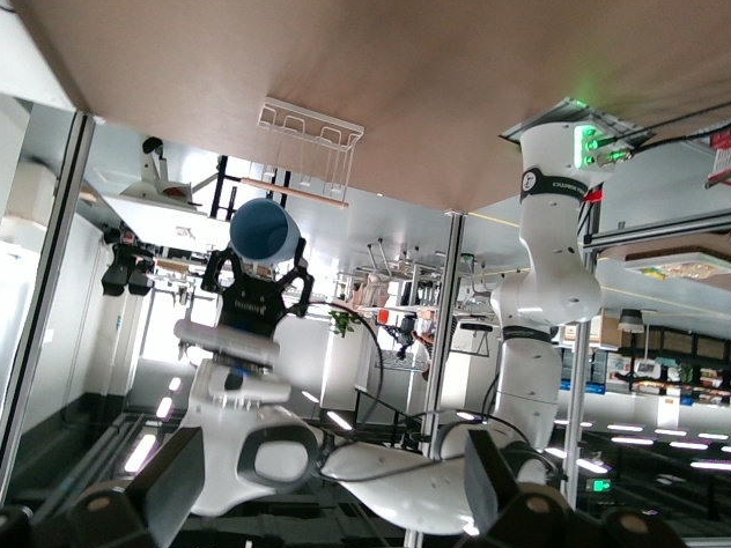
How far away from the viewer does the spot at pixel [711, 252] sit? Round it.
1.48 meters.

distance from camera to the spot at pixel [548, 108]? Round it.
0.84 meters.

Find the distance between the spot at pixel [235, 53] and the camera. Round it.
0.82 meters.

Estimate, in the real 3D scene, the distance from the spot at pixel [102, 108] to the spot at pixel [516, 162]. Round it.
1.06 meters.

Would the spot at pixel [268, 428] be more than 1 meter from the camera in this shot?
Nope.

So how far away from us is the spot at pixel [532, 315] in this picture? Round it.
0.83 meters.

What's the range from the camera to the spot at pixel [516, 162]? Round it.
1.10 meters.

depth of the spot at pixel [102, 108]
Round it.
1.15 meters.

